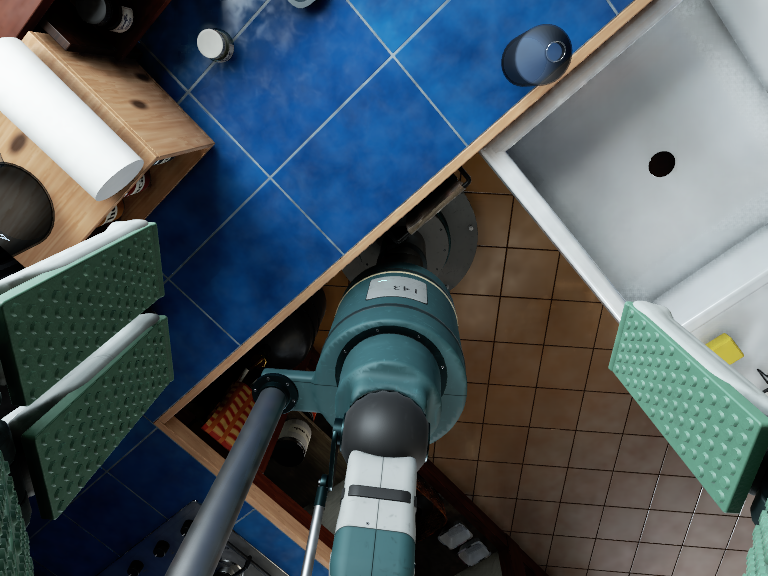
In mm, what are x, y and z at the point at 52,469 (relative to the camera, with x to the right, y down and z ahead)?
(-81, 44, 123)

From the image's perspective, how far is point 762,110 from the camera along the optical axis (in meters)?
1.13

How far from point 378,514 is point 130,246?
0.57 meters

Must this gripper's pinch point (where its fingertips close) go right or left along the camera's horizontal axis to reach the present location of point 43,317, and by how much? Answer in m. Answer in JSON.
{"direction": "left", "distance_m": 0.081}

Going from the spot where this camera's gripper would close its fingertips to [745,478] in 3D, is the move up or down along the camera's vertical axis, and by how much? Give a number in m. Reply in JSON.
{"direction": "down", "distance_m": 0.031}

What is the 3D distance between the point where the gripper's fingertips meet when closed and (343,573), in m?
0.51

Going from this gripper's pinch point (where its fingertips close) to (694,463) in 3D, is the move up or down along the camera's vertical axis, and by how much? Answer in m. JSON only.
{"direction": "down", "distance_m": 0.033}

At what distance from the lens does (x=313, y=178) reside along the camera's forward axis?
1.02m

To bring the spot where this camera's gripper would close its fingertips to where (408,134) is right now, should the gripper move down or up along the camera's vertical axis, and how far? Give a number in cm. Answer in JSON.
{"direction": "up", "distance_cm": 31.1}

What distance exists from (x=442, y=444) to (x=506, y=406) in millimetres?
349

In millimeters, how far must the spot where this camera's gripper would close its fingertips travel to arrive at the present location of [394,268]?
985

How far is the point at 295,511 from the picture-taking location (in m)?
1.47

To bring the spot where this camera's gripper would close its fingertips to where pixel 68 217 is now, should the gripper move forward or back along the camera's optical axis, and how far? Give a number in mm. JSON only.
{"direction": "forward", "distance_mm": 652}

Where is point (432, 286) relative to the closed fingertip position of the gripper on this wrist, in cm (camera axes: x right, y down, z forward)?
(10.6, -1.6, 95.1)

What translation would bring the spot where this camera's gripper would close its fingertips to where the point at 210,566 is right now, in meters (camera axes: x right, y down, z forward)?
(-0.211, 0.323, 0.433)

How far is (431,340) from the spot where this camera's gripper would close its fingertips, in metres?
0.74

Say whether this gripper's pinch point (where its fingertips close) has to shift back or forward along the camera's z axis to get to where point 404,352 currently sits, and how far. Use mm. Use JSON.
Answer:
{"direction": "forward", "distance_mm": 671}

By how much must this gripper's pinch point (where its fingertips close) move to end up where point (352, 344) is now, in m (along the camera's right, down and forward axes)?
(-0.059, 0.091, 0.744)

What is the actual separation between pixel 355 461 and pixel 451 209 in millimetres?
1343

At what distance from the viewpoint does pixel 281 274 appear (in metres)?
1.10
